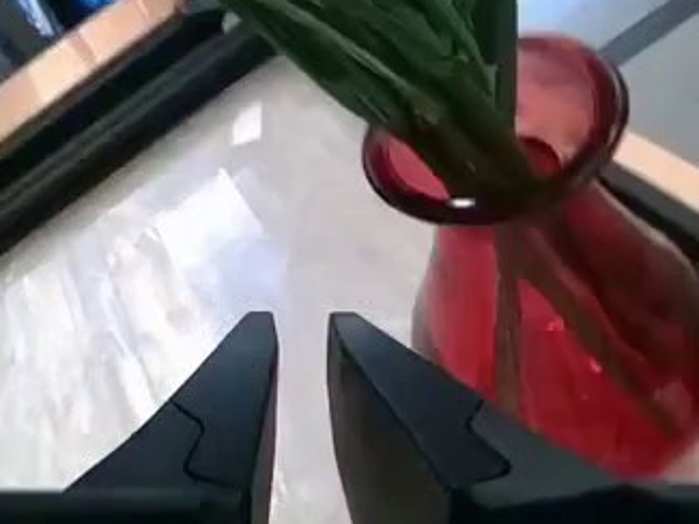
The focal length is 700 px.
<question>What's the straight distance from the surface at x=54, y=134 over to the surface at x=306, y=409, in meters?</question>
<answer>0.238</answer>
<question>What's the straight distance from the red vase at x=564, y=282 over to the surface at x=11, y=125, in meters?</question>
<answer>0.366</answer>
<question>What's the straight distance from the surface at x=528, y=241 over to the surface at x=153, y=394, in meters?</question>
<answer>0.165</answer>
